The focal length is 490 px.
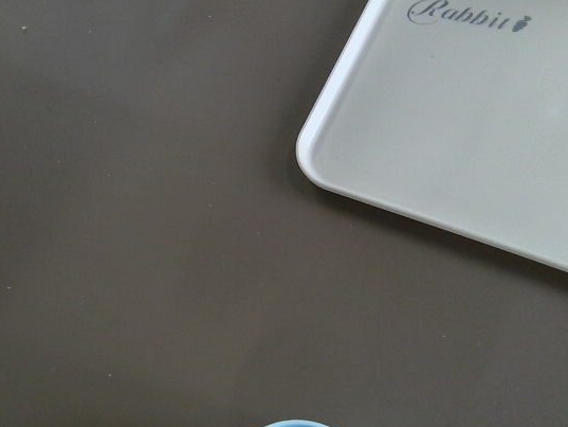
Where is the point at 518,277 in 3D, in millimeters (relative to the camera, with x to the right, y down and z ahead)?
(141, 38, 298)

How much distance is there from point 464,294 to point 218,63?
10.51 inches

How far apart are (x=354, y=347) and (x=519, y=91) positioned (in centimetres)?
20.9

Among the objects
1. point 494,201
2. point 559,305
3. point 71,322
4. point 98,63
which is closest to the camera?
point 559,305

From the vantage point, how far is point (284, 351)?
12.12 inches

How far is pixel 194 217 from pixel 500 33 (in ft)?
0.861

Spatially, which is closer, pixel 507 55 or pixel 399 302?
pixel 399 302

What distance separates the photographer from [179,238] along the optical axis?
35.5cm

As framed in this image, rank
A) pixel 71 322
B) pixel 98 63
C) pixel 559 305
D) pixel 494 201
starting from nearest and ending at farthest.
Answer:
pixel 559 305, pixel 494 201, pixel 71 322, pixel 98 63

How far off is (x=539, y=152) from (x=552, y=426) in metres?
0.167

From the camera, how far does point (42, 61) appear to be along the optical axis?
46.1cm

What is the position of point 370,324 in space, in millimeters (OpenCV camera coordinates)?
(54, 69, 304)

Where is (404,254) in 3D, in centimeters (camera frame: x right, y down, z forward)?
(7.8, 2.7, 31.7)

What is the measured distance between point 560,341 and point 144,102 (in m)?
0.348

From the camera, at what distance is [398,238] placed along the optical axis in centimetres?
32.2

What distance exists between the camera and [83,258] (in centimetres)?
36.5

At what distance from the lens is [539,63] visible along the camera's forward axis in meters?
0.351

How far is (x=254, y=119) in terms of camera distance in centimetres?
38.4

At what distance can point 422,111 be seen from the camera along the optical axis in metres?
0.355

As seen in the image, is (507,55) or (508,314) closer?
(508,314)

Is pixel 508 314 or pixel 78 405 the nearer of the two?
pixel 508 314

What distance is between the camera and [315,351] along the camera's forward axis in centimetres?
30.4

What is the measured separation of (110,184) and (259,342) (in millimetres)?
178
